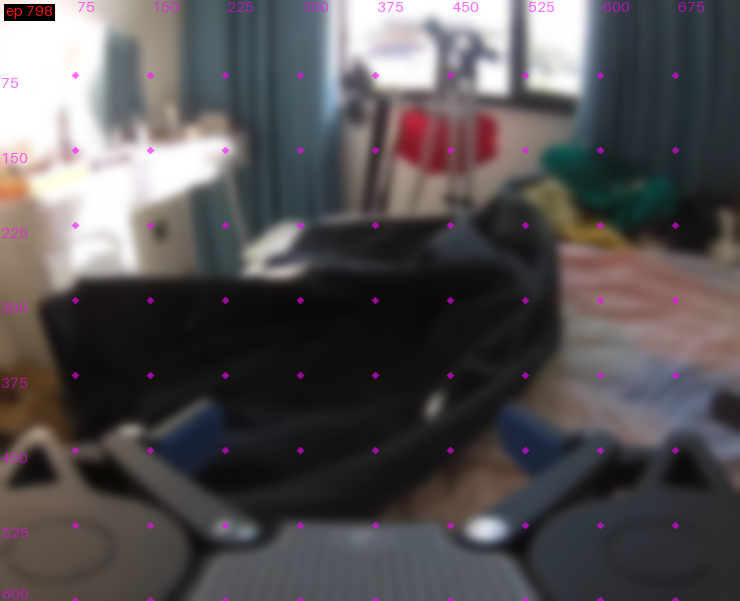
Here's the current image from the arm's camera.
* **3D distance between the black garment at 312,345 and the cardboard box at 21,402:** 116.5 cm
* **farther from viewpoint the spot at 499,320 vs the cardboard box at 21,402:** The cardboard box at 21,402
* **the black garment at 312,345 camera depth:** 44.9 cm
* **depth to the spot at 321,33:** 158.8 cm
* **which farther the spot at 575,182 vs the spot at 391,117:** The spot at 575,182
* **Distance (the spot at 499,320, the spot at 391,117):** 85.1 cm
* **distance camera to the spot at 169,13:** 153.8 cm
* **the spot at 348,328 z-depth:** 46.3 cm
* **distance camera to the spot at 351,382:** 42.4 cm
